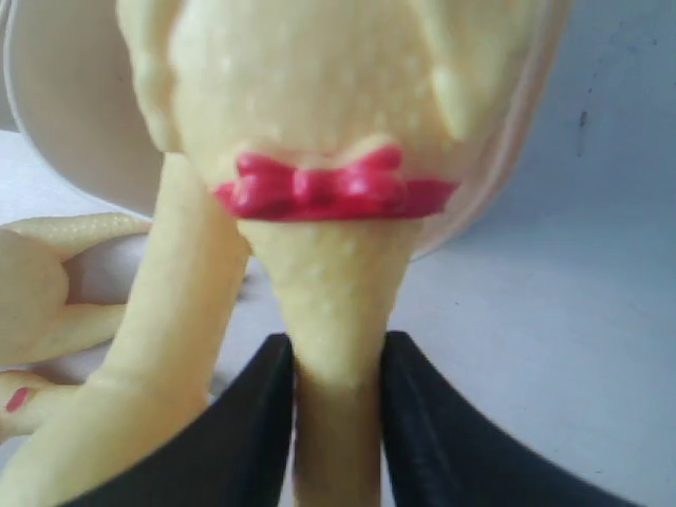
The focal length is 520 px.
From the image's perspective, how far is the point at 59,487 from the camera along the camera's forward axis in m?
0.10

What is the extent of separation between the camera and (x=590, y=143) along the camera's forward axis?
0.896 ft

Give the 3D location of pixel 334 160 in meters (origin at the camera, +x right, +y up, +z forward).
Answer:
(0.000, 0.012, 0.084)

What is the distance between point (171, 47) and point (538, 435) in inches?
10.64

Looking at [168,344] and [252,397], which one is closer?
[252,397]

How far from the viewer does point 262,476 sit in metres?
0.08

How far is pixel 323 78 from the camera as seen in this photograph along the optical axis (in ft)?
0.26

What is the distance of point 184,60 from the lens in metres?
0.08

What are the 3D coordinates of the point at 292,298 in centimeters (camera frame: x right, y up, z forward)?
(-0.8, -1.3, 9.9)

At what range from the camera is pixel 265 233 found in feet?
0.30

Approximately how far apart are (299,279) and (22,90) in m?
0.14

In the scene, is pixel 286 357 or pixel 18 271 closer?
pixel 286 357

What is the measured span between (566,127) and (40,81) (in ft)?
0.80

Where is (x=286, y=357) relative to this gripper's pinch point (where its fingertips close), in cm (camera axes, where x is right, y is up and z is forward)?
(-0.9, 0.7, -1.6)

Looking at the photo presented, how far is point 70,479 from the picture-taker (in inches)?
4.03

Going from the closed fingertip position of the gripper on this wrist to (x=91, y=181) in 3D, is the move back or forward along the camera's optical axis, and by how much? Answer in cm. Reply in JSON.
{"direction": "forward", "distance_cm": 5.8}

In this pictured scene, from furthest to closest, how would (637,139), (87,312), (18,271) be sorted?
(87,312), (18,271), (637,139)

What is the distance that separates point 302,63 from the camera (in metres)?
0.08

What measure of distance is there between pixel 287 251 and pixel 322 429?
0.127 feet

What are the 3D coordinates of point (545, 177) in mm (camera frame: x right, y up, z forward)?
(111, 28, 278)

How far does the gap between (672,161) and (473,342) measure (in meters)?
0.14

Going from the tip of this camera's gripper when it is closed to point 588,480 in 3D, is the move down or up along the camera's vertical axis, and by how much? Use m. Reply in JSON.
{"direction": "down", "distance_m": 0.096}

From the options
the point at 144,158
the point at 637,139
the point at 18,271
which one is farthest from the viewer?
the point at 18,271

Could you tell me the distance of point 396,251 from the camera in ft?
0.32

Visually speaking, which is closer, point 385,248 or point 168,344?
point 385,248

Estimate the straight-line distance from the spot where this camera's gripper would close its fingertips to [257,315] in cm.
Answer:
20.0

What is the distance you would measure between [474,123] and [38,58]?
0.17 metres
